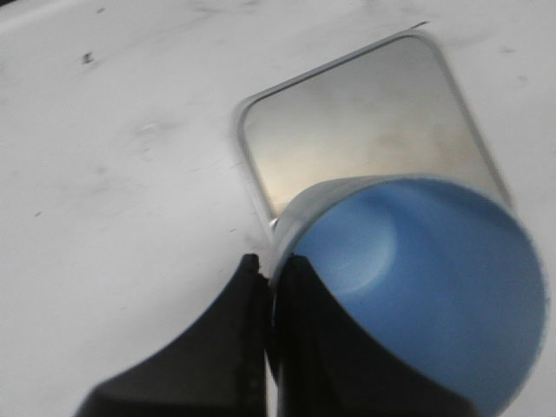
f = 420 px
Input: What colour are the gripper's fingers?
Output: Black
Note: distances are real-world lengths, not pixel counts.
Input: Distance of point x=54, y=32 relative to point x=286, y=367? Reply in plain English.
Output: The distance separating point x=286, y=367 and point x=54, y=32 is roughly 30.8 centimeters.
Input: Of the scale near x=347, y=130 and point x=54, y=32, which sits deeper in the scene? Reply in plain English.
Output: Of the scale near x=347, y=130 and point x=54, y=32, the more distant from the viewpoint is point x=54, y=32.
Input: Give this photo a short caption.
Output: Gripper at the rim of a blue cup
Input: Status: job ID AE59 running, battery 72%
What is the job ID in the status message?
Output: AE59
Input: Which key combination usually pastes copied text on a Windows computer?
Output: Ctrl+V
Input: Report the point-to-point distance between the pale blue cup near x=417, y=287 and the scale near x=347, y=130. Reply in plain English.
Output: A straight line from the pale blue cup near x=417, y=287 to the scale near x=347, y=130 would be 11.8 centimeters long.
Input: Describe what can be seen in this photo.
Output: A dark gripper is at the rim of a blue cup, seen from above. Behind the cup is a flat, silvery rectangular object with rounded corners. Both are over a pale surface with scattered grey marks.
